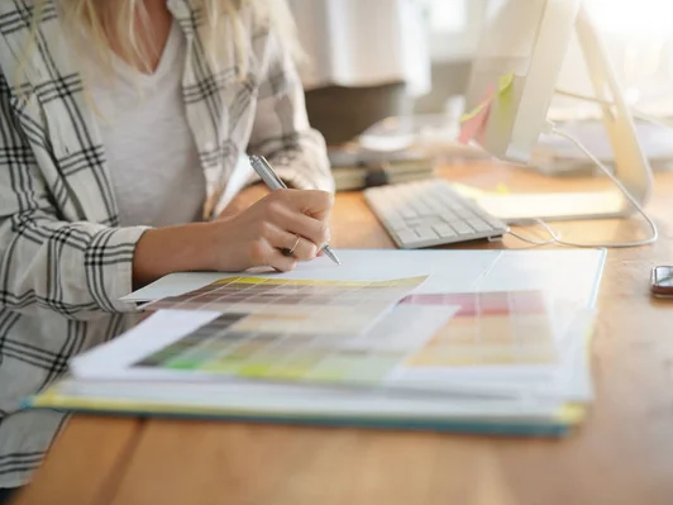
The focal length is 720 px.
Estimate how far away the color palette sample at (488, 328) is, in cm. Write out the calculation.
Edges: (408, 361), (556, 358)
True size ≈ 9.2 cm
Size in pixels = √((556 − 408)² + (361 − 358)²) = 148 px
Depth = focal length × true size ÷ size in pixels = 720 × 9.2 ÷ 148 = 44.8 cm
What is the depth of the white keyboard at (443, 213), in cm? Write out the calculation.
Edges: (364, 191), (505, 230)
True size ≈ 17.3 cm
Size in pixels = √((505 − 364)² + (230 − 191)²) = 146 px
Depth = focal length × true size ÷ size in pixels = 720 × 17.3 ÷ 146 = 85.3 cm
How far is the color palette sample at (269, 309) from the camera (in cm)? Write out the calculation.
Edges: (148, 305), (394, 305)
True size ≈ 18.4 cm
Size in pixels = 394 − 148 = 246 px
Depth = focal length × true size ÷ size in pixels = 720 × 18.4 ÷ 246 = 53.9 cm
